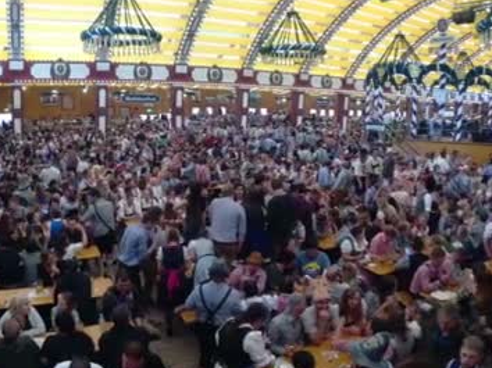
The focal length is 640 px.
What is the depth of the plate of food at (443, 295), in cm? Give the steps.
Opposite edges: (429, 295), (457, 296)
Physical size: about 27.2 cm
Size in pixels = sqrt((457 - 429)^2 + (296 - 295)^2) = 28 px
Depth = focal length * physical size / size in pixels = 640 * 27.2 / 28 = 621.7 cm
